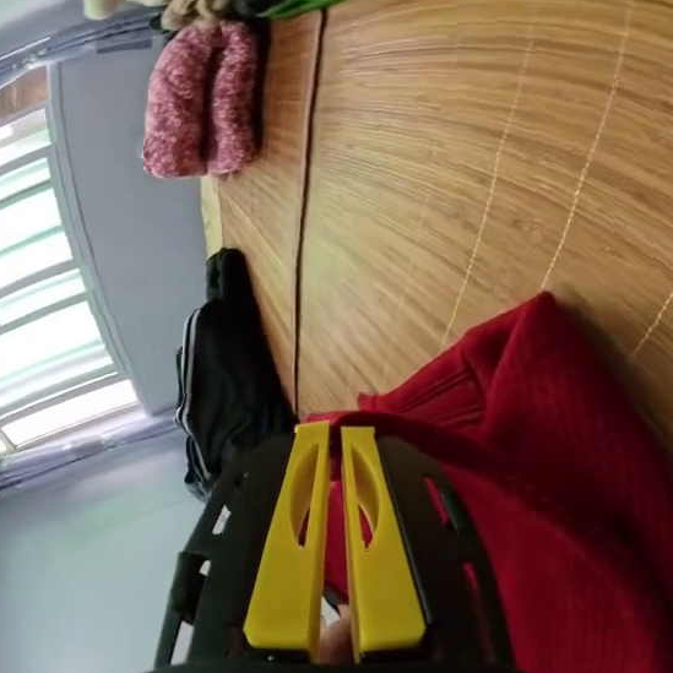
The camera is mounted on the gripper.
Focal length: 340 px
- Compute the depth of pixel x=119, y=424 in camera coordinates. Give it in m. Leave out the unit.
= 2.24
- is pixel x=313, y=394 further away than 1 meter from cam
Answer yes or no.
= No
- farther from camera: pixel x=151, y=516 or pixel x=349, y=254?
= pixel x=151, y=516
